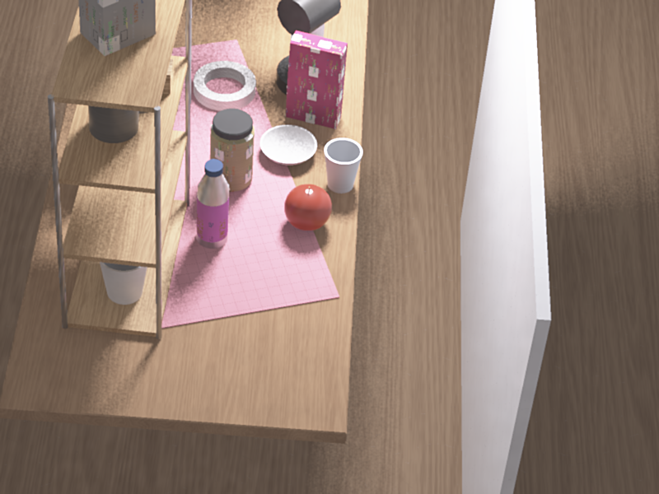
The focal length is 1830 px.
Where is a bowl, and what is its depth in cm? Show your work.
Position in the image: (288, 144)
Edges: (260, 145), (316, 145)
Apparent span = 316 - 260 = 56 px
Real span: about 9.9 cm
Distance = focal length * real span / apparent span = 1830 * 9.9 / 56 = 323.5 cm
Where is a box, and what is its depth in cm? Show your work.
Position in the image: (315, 79)
Edges: (287, 77), (343, 82)
Apparent span = sqrt((343 - 287)^2 + (82 - 77)^2) = 56 px
Real span: about 10.2 cm
Distance = focal length * real span / apparent span = 1830 * 10.2 / 56 = 333.3 cm
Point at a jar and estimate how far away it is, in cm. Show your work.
Position in the image: (233, 146)
Edges: (232, 109), (232, 191)
Apparent span = 191 - 109 = 82 px
Real span: about 14.5 cm
Distance = focal length * real span / apparent span = 1830 * 14.5 / 82 = 323.6 cm
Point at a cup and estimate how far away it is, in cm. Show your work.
Position in the image: (342, 164)
Edges: (343, 138), (343, 193)
Apparent span = 193 - 138 = 55 px
Real span: about 9.4 cm
Distance = focal length * real span / apparent span = 1830 * 9.4 / 55 = 312.8 cm
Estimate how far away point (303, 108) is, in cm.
327.9
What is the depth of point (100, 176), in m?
2.694
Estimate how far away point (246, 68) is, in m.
3.355
